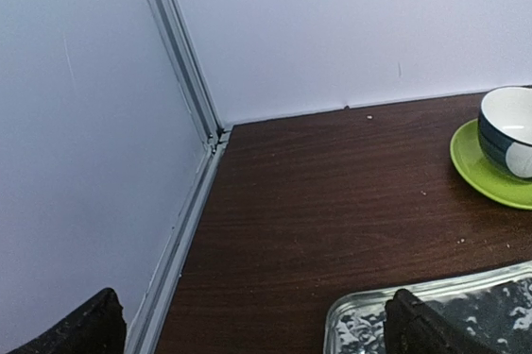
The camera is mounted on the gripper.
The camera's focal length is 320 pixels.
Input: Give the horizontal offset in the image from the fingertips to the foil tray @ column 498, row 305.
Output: right 17.7 cm
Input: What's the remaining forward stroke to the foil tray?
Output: 3.9 cm
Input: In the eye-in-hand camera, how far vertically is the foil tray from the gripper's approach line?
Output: down 8.4 cm
